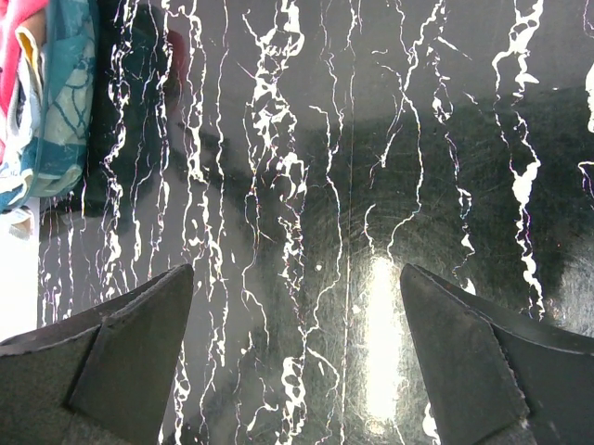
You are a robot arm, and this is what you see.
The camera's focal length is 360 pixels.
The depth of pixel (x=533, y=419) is 0.067 m.
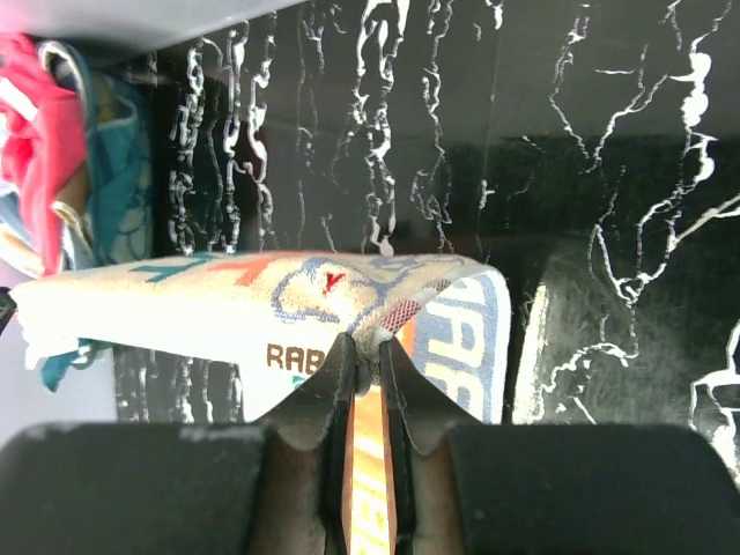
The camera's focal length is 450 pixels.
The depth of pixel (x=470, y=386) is 0.269 m.
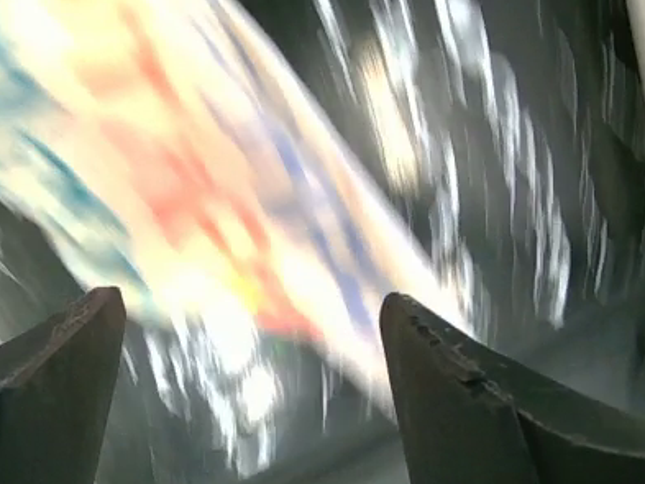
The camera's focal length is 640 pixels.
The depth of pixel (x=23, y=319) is 0.299 m.
